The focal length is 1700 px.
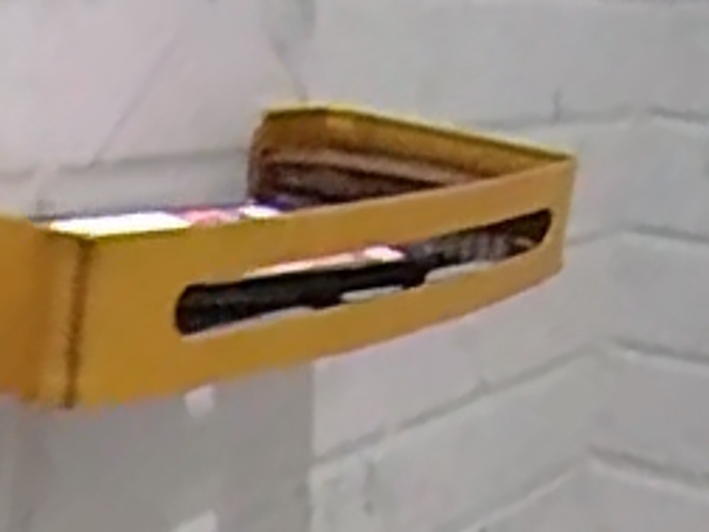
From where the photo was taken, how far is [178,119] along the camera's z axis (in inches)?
24.65

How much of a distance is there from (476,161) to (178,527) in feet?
0.622

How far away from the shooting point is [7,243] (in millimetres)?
405

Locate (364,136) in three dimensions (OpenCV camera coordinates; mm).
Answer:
(4, -54, 706)

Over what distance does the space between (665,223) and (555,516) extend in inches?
8.07

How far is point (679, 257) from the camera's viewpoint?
3.565ft

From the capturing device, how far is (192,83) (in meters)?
0.626

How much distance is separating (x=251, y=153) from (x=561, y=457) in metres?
0.528

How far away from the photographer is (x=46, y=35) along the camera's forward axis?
55.4 cm

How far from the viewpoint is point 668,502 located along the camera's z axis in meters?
1.125

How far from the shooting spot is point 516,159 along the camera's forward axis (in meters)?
0.696

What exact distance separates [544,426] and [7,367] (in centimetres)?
74.2

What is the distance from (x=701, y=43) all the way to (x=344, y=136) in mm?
368

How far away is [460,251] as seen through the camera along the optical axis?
2.052 feet

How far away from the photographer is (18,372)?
0.415 m

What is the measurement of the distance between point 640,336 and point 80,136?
604 millimetres

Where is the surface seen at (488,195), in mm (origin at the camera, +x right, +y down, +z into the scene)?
(47, -25, 616)

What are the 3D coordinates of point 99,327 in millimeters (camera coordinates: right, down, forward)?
(-63, 15, 416)
